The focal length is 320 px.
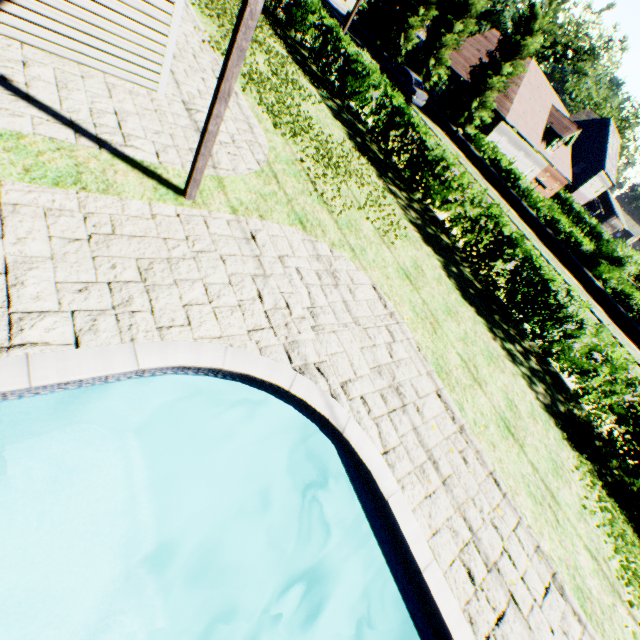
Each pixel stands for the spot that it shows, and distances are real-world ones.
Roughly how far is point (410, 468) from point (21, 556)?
205 inches

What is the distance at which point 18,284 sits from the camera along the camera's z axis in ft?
10.5

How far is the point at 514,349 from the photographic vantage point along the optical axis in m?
9.15

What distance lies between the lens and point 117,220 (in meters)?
4.26

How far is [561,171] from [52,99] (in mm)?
51790

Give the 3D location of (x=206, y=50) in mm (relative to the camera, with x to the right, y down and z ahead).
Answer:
(-3278, -7784, 9242)

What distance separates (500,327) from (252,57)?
12.3 metres

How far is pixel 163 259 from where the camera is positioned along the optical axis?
169 inches

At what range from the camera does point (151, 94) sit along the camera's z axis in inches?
252

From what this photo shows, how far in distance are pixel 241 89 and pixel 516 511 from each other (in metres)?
11.7

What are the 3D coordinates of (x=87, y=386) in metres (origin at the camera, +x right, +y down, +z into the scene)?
(-2.40, 0.69, 3.31)

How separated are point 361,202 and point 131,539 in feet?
29.2

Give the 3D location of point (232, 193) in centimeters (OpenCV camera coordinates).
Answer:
(-164, -238, 601)

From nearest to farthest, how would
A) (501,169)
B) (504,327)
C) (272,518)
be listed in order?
1. (272,518)
2. (504,327)
3. (501,169)

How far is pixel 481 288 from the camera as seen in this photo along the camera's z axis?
10445mm

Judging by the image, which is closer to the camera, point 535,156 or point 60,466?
point 60,466

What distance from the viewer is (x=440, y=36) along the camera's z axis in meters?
27.7

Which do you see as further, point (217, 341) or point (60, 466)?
point (60, 466)

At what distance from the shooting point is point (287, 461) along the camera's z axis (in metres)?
5.35

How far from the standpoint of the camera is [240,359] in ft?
13.2

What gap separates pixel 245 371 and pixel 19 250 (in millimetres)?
2696

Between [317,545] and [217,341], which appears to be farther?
[317,545]

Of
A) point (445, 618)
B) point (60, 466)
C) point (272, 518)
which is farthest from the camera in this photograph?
point (272, 518)
